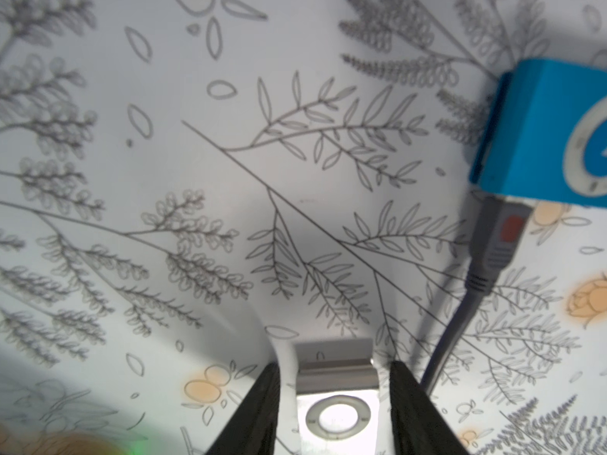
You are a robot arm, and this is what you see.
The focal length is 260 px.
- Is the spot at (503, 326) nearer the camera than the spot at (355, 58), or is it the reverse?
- The spot at (355, 58)
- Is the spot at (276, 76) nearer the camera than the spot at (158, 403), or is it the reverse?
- The spot at (276, 76)
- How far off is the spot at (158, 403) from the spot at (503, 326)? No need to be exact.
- 132 millimetres
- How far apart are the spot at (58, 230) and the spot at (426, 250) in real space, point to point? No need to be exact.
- 105 millimetres
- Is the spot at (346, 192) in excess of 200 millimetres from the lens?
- No
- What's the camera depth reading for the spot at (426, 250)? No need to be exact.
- 78 millimetres
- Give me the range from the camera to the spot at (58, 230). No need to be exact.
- 78 millimetres
